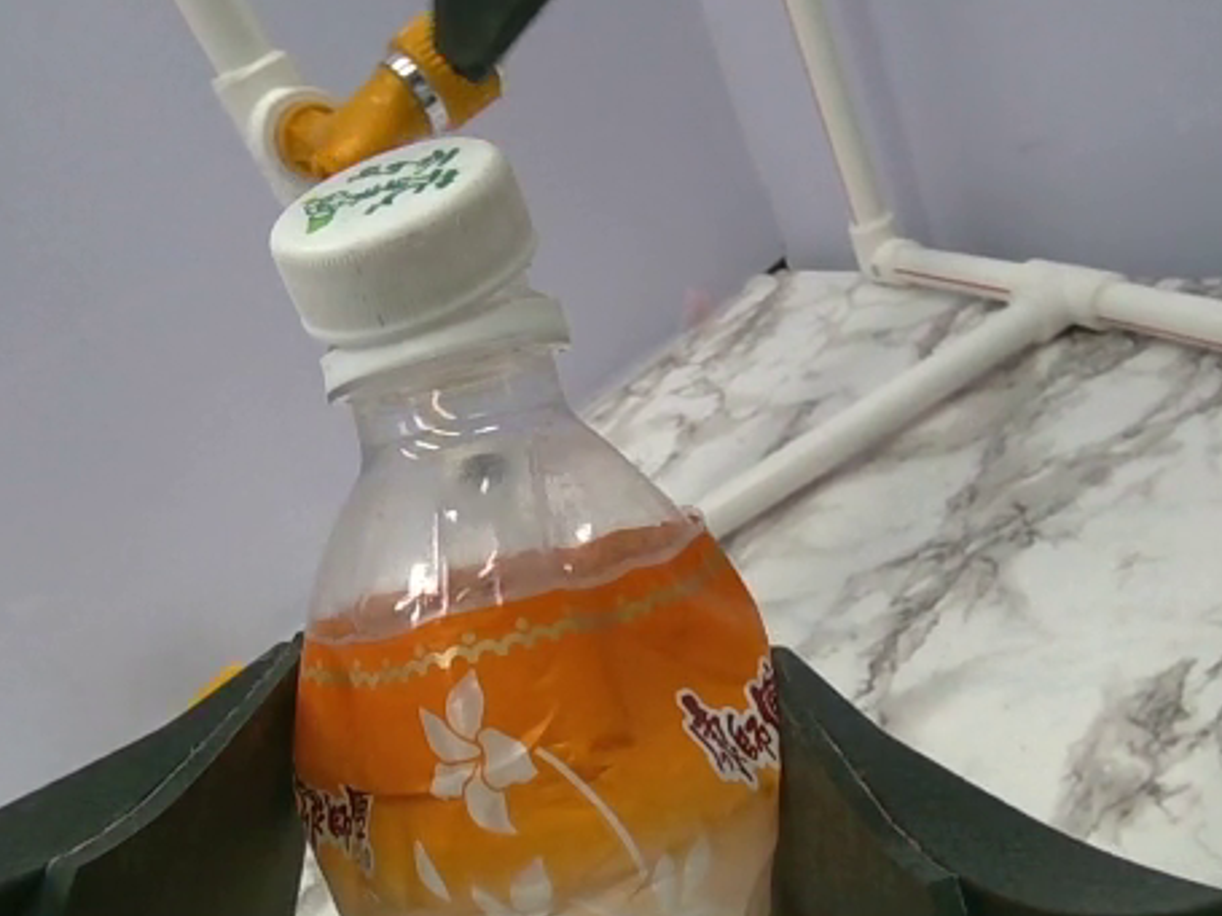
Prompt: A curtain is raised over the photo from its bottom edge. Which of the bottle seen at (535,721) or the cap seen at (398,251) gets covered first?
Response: the bottle

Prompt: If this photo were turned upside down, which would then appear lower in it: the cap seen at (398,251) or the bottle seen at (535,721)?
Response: the cap

